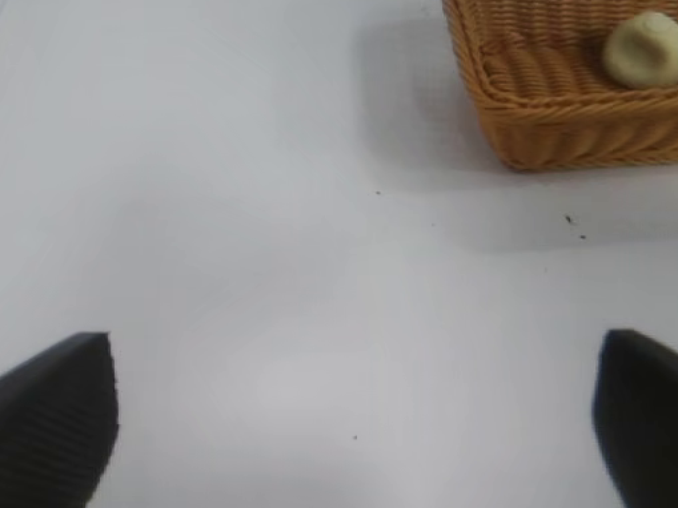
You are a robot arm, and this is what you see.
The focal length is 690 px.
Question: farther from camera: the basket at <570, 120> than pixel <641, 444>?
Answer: Yes.

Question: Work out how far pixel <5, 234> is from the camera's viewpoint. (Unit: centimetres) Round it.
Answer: Roughly 43 centimetres.

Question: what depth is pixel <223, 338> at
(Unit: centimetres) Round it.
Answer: Roughly 38 centimetres.

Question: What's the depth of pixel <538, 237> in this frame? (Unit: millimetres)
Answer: Roughly 409 millimetres.

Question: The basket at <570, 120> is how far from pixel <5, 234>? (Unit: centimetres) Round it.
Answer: Roughly 34 centimetres.

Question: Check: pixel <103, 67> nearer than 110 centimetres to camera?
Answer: Yes.

